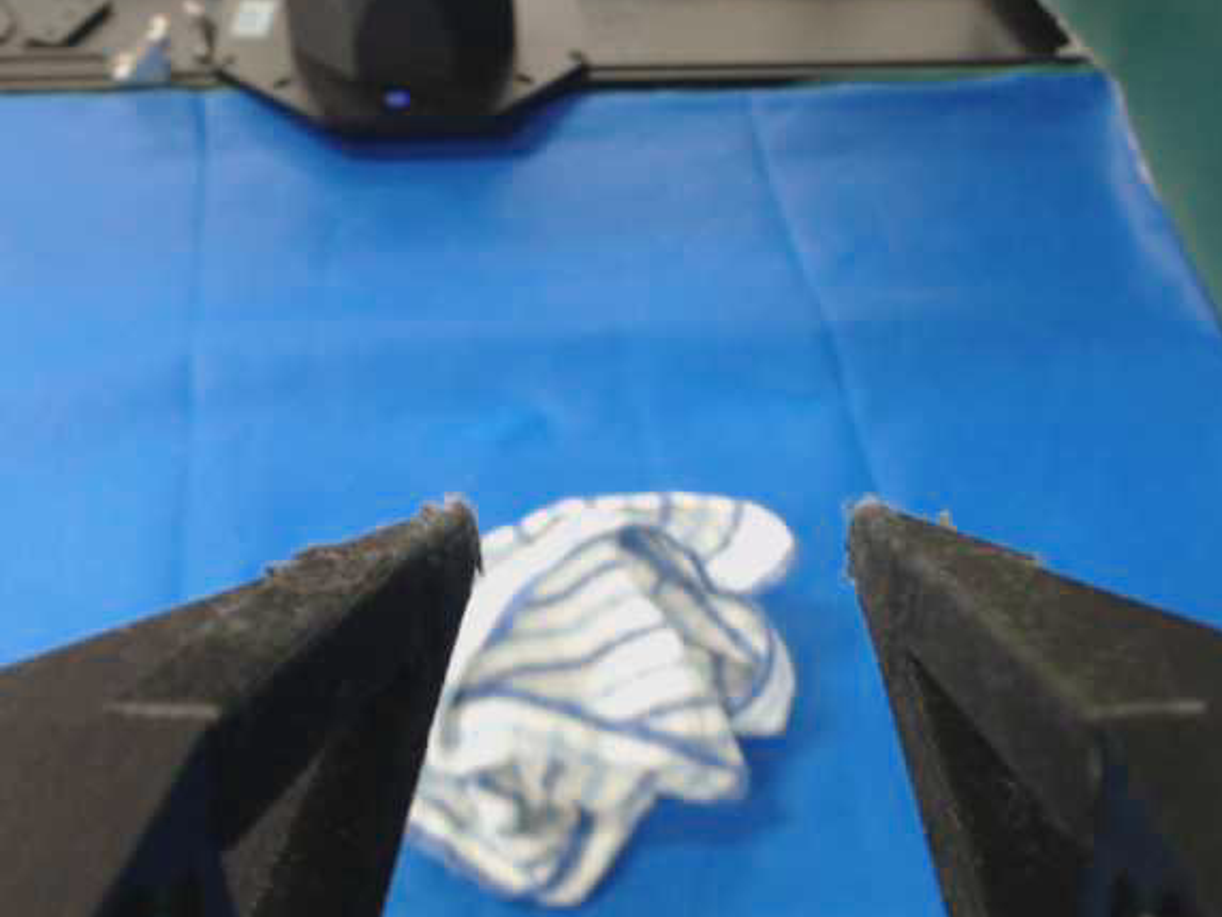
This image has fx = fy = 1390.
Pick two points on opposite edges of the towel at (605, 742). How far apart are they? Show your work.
Physical size ≈ 15.4 cm
Endpoints: (560, 908), (673, 493)
Apparent size = √((673 - 560)² + (908 - 493)²) = 430 px
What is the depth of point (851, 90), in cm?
80.6
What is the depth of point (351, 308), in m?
0.63
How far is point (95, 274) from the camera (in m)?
0.64
